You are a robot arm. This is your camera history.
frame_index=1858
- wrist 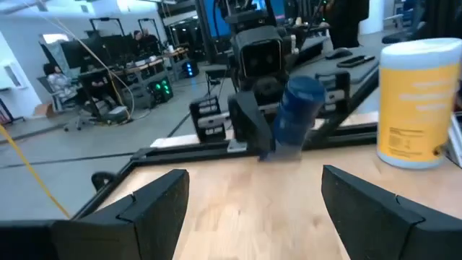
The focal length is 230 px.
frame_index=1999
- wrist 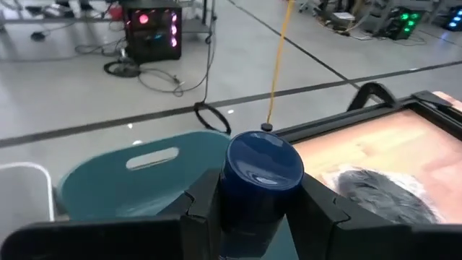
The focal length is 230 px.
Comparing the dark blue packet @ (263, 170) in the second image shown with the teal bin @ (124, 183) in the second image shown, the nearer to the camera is the dark blue packet.
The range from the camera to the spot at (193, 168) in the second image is 24.0 cm.
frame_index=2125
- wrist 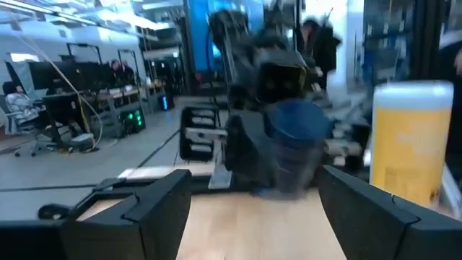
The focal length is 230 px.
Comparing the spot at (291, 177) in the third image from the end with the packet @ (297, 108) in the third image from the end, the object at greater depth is the spot at (291, 177) in the third image from the end.
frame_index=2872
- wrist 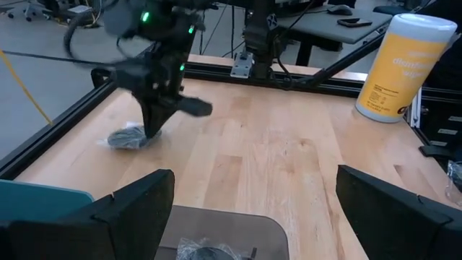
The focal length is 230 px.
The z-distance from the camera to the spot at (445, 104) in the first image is 36.5 cm.
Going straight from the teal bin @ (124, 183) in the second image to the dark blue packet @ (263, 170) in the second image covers 17.4 cm.
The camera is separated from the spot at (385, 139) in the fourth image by 48.9 cm.
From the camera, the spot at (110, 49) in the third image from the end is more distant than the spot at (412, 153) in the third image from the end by 180.6 cm.
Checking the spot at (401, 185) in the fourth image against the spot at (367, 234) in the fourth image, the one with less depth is the spot at (367, 234) in the fourth image.
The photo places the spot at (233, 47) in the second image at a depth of 267.1 cm.
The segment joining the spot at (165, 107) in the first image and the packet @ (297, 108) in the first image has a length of 444.0 cm.
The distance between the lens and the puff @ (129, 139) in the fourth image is 40.1 cm.
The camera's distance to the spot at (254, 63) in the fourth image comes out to 63.9 cm.
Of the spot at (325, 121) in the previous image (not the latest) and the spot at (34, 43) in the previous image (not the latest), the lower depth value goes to the spot at (325, 121) in the previous image (not the latest).
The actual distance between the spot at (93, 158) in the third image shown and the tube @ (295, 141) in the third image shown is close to 385.8 cm.
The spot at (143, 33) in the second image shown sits 194.7 cm from the camera.
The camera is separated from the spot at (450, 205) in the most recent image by 36.5 cm.
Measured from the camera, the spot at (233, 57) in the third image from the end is 247.0 cm away.
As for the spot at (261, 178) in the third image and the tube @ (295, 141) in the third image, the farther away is the spot at (261, 178) in the third image.
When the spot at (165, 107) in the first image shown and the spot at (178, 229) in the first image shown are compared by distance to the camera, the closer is the spot at (178, 229) in the first image shown.
